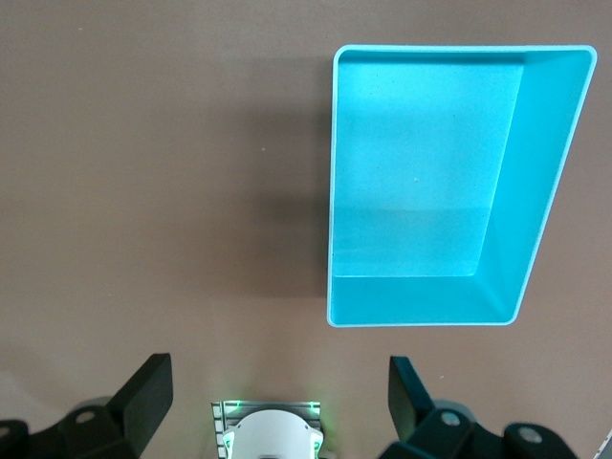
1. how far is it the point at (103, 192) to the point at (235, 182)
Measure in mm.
Approximately 178 mm.
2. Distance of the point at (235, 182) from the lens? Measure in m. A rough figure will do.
The point at (235, 182) sits about 0.49 m away.
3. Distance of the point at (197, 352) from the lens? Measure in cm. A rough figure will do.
The point at (197, 352) sits about 61 cm away.
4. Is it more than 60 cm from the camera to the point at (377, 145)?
no
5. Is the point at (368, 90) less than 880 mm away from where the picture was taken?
yes
